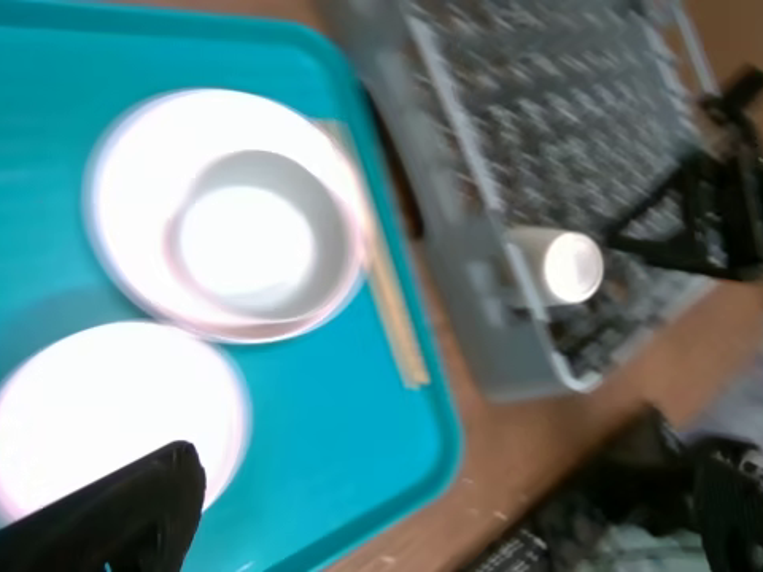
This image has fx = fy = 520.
How would the gripper need to translate, in its own coordinates, for its tips to touch the teal tray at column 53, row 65, in m?
0.259 m left, 0.056 m up and 0.289 m forward
